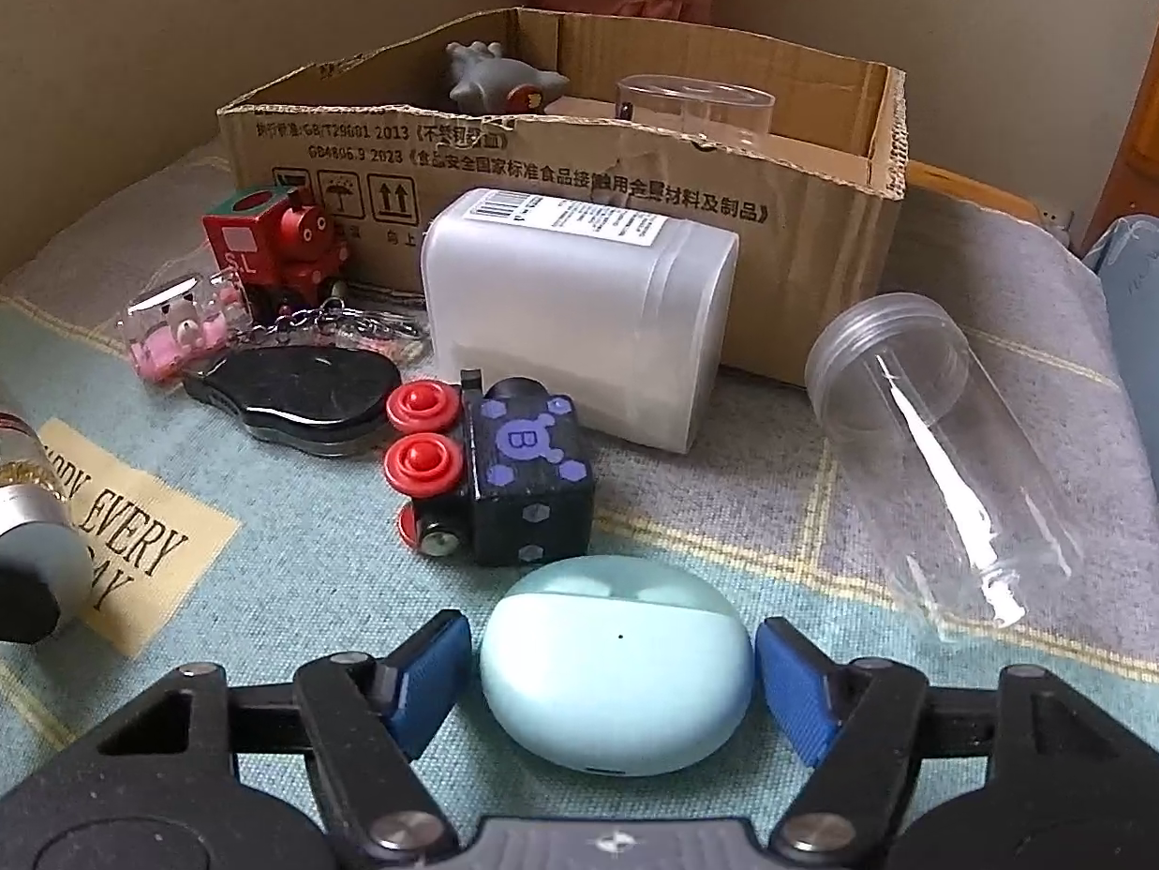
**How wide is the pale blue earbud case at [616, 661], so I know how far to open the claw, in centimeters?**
Somewhere near 5.3 centimeters.

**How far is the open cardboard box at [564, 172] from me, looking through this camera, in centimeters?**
That's 19.7 centimeters.

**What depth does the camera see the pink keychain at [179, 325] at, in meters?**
0.215 meters or so.

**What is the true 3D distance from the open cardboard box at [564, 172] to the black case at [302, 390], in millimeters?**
Somewhere around 106 millimeters.

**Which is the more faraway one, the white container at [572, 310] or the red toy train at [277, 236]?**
That's the red toy train.

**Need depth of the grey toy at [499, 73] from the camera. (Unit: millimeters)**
Approximately 307 millimeters.

